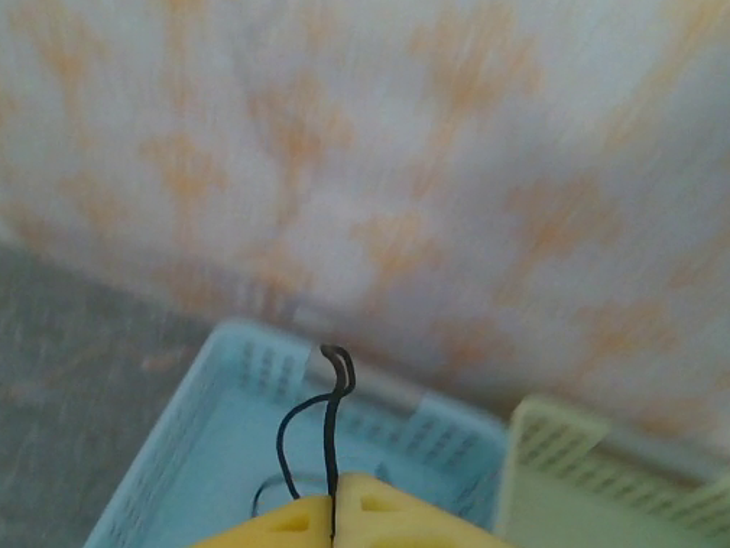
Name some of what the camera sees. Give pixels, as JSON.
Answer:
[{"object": "thin black cable", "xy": [331, 398]}]

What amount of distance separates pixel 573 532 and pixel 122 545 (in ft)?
1.035

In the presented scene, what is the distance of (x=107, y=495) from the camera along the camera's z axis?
0.368 meters

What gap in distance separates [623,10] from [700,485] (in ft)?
1.067

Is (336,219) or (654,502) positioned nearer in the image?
(336,219)

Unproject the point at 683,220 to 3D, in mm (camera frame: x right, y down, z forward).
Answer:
(150, -25, 279)

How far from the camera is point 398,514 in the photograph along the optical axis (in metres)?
0.078

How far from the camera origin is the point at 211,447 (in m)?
0.399

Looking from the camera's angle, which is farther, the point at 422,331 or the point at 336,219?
the point at 422,331

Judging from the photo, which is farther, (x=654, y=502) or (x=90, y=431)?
(x=654, y=502)

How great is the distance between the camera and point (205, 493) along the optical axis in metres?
0.379

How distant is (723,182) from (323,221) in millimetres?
203

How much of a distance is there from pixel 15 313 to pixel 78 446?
12.9 cm

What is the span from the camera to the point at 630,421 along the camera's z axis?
40.7 cm

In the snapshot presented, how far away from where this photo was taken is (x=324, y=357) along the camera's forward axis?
0.369 m

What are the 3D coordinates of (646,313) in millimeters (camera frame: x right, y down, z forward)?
(158, 22, 329)

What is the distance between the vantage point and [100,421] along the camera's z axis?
0.397 m

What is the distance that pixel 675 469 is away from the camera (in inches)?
15.28
